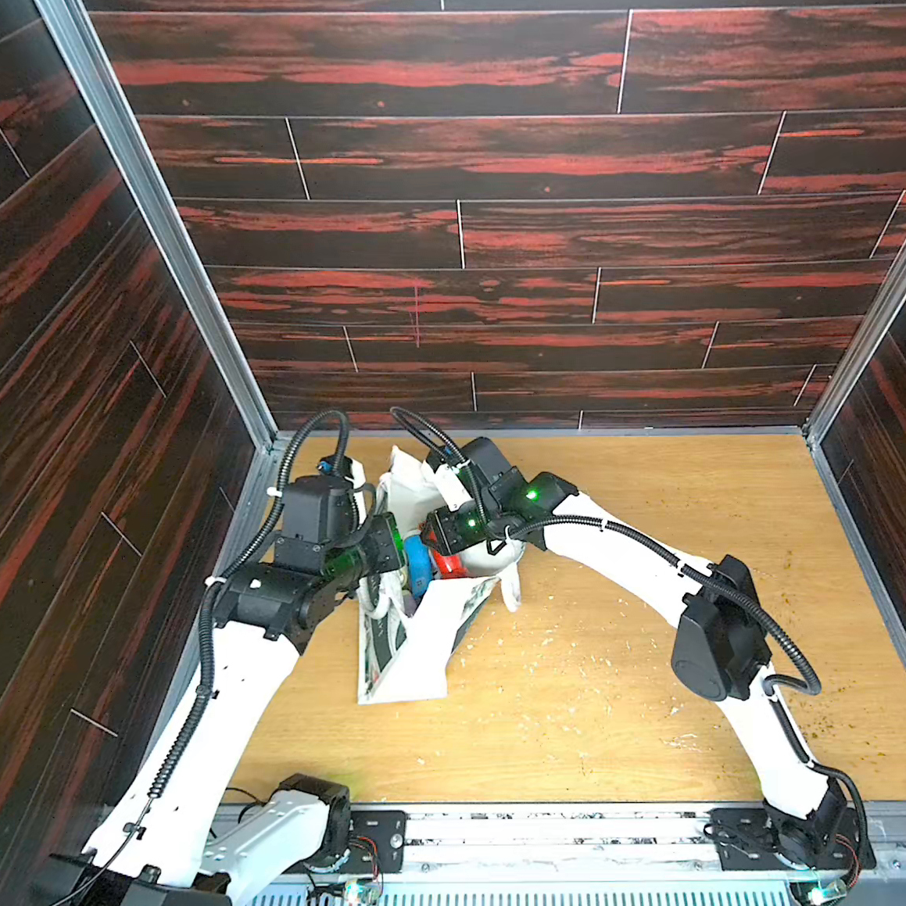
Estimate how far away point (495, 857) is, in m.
0.741
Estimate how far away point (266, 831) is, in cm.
55.1
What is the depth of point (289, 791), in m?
0.649
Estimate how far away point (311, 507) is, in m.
0.534
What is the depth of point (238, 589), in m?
0.498
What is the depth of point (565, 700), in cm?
87.3
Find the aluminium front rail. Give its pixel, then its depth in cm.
(489, 851), 75.3 cm
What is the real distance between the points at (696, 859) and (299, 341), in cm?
102.6
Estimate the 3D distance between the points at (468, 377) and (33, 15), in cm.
74.1
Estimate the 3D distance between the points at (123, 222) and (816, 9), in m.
0.954
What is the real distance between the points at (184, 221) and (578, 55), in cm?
63.8
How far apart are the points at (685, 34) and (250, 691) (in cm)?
86.4
